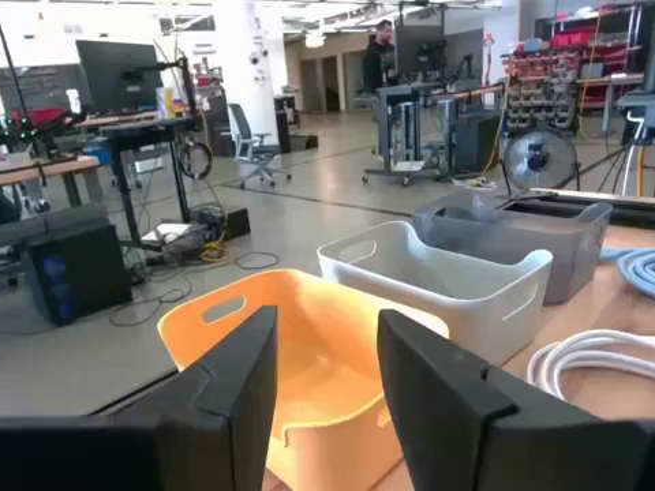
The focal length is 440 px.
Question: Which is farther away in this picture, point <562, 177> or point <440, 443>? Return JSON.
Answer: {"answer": "point <562, 177>"}

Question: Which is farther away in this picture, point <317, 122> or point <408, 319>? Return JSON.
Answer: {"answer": "point <317, 122>"}

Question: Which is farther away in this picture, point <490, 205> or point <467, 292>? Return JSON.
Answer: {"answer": "point <490, 205>"}

